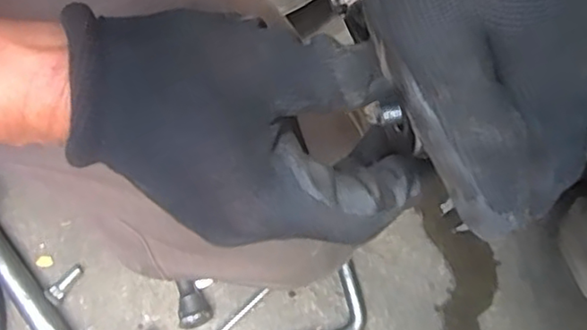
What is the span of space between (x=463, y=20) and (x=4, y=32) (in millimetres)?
154

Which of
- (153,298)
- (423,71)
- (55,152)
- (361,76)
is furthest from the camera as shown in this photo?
(153,298)

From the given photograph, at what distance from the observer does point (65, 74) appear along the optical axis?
8.48 inches

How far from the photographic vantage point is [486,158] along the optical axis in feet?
0.596

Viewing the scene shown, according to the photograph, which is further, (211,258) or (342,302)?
(342,302)

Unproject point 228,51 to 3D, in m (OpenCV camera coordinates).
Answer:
(-0.023, -0.040, 0.221)

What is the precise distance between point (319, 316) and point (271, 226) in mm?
404

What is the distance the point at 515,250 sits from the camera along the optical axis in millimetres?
638

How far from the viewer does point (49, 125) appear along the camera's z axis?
0.224 meters

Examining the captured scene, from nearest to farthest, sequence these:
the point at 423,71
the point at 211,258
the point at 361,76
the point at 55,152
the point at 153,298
the point at 423,71
the point at 361,76
the point at 55,152
the point at 211,258
the point at 153,298

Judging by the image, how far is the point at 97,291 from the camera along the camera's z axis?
1.967 feet

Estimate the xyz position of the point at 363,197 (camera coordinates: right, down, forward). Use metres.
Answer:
(0.025, 0.012, 0.238)

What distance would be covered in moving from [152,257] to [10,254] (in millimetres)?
234

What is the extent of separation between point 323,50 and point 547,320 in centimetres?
49.0

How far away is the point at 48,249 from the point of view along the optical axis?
1.985 ft

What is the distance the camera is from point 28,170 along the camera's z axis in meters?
0.366

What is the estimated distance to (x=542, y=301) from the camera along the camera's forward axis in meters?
0.635

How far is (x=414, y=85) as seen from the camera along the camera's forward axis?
0.588ft

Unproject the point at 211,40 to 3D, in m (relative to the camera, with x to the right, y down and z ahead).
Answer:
(-0.029, -0.044, 0.221)

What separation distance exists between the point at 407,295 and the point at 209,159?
1.453ft

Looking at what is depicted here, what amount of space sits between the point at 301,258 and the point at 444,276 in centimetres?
26.1

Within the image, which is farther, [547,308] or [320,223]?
[547,308]

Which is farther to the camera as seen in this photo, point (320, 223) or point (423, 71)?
point (320, 223)
